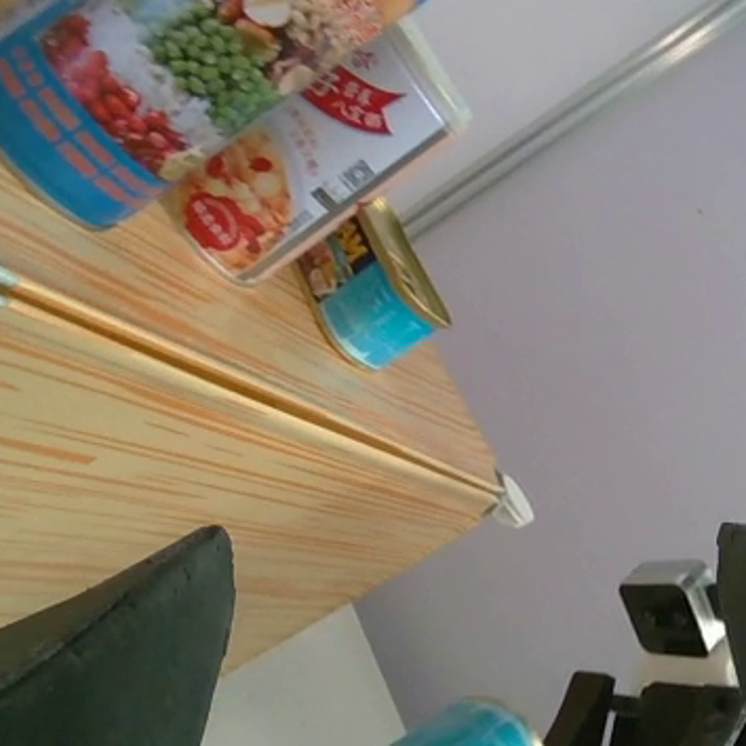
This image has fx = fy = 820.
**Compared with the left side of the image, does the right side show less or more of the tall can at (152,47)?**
Less

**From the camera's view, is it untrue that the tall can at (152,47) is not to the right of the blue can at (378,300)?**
No

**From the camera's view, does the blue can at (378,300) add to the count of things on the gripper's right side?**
No

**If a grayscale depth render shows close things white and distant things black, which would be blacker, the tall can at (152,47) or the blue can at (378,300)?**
The blue can

